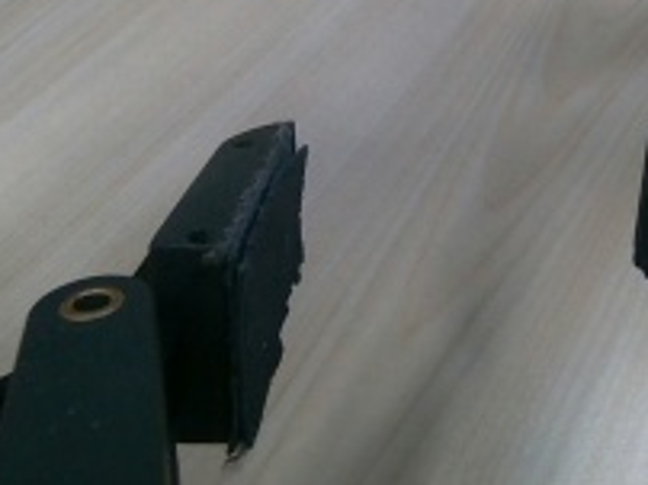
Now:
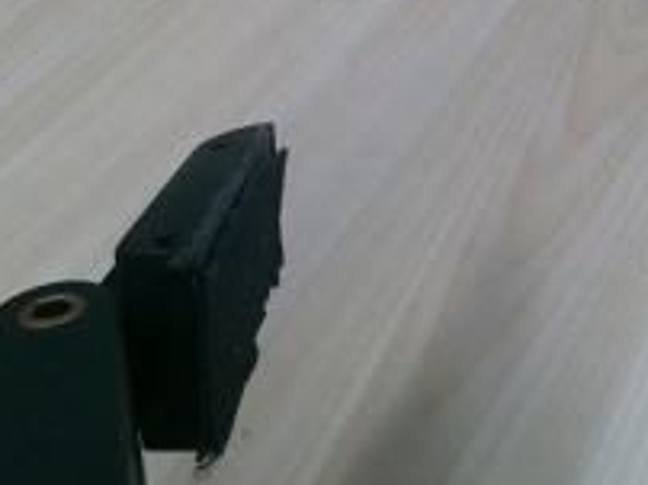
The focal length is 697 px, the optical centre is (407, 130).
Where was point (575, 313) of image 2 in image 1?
[546, 252]
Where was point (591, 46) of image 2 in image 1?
[569, 18]
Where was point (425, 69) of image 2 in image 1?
[412, 35]
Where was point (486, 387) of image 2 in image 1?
[461, 315]
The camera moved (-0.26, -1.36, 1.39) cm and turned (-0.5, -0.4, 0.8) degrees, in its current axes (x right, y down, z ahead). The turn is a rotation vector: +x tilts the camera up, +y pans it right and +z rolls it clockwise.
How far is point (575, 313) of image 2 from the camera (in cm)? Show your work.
Same point in image 1: (546, 252)
Lens distortion: small
Without the rotation = (546, 252) rotated by (0.5, 0.4, -0.8) degrees = (553, 244)
Shift in y = 244 - 313 = -69 px
Pixels from centre = 244 - 130 = 114 px
Depth = (focal length * move down - pixels from centre * move ahead) / shift = (697 * (-1.36) - 114 * 1.39) / (-69) = (-947.92 - 158.46) / (-69) = -1106.38 / (-69) = 16.0 cm
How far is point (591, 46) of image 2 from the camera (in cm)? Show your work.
Same point in image 1: (569, 18)
Lens distortion: small
Without the rotation = (569, 18) rotated by (0.5, 0.4, -0.8) degrees = (573, 9)
Shift in y = 9 - 46 = -37 px
Pixels from centre = 9 - 130 = -121 px
Depth = (focal length * move down - pixels from centre * move ahead) / shift = (697 * (-1.36) - (-121) * 1.39) / (-37) = (-947.92 - (-168.19)) / (-37) = -779.73 / (-37) = 21.1 cm
